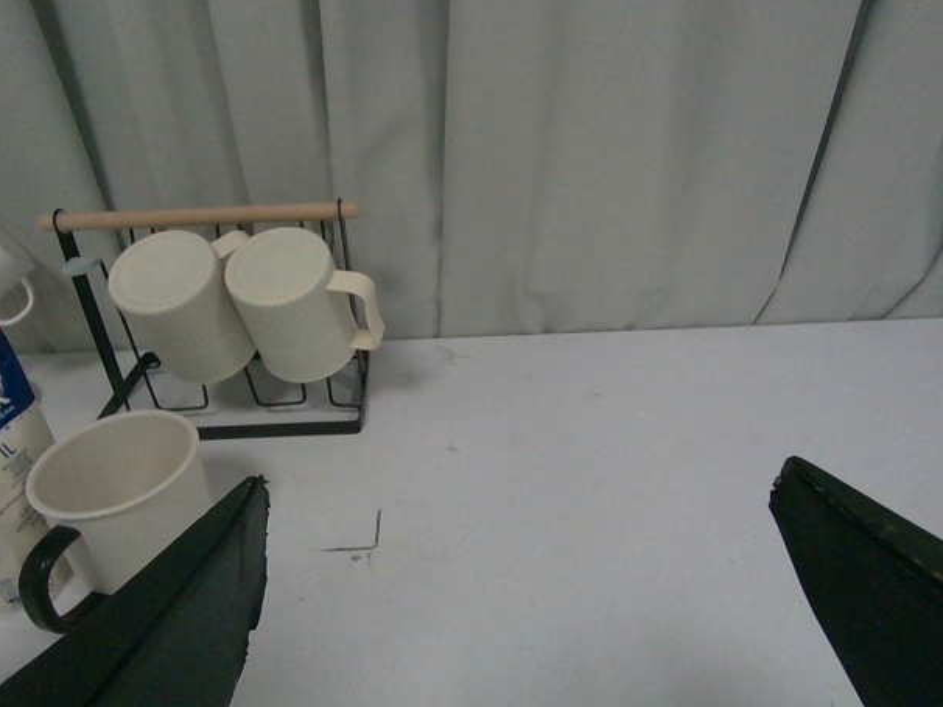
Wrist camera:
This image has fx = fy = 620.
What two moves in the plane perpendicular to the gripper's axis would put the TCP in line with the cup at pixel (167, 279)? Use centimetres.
left: 19.7 / down: 10.4
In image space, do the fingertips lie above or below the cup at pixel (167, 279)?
below
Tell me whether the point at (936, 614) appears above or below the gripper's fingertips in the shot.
below
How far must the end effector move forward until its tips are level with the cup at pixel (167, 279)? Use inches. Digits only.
12.0
